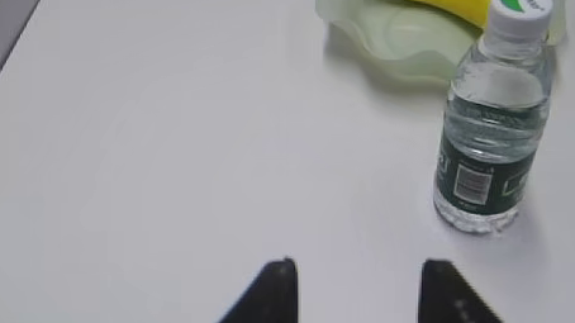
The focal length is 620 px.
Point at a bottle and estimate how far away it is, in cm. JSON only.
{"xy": [497, 113], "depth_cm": 33.3}
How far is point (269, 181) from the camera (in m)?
0.451
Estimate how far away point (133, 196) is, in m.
0.444
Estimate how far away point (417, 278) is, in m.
0.396
